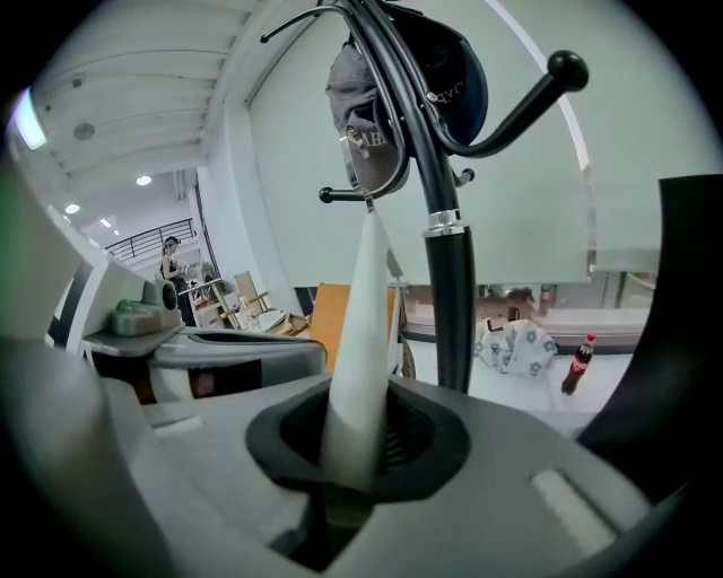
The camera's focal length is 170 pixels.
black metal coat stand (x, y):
(453, 294)
